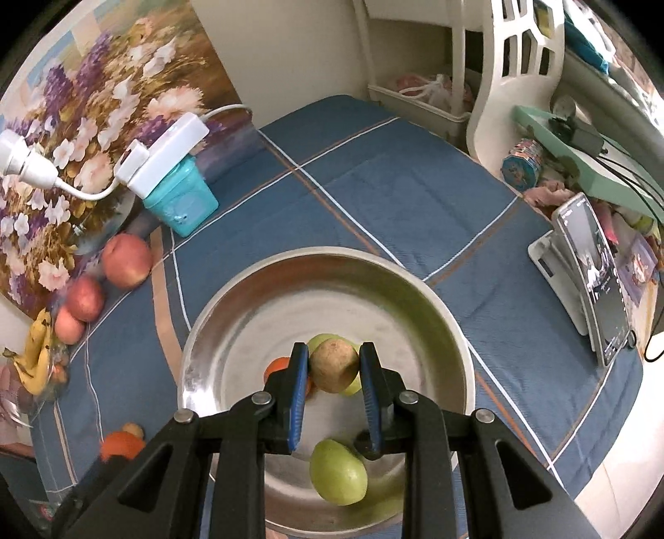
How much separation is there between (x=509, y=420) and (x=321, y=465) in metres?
0.14

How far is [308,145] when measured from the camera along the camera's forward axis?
318mm

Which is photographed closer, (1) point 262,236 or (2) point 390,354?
(2) point 390,354

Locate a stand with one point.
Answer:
[559,282]

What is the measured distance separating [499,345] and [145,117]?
0.46 meters

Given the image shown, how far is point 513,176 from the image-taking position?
23.3 cm

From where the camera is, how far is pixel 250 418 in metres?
0.07

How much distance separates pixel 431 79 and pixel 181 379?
54.1cm

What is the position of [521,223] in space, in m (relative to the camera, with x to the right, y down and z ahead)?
(0.201, -0.064, 0.208)

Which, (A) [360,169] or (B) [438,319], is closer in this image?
(B) [438,319]

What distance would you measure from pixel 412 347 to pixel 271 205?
0.21 meters

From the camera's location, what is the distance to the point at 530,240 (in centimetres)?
19.9

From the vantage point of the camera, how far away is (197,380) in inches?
7.26

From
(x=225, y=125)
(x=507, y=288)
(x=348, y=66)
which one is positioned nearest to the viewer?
(x=507, y=288)

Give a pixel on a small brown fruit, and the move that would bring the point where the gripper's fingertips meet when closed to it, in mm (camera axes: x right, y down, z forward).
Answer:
[334,365], offset (1, 0, -19)

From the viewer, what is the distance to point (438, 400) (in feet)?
0.52

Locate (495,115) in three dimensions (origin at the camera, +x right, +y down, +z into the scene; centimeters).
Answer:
(21.6, -22.3, 22.7)

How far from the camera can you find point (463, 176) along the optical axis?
0.807ft

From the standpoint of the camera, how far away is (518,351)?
0.532ft
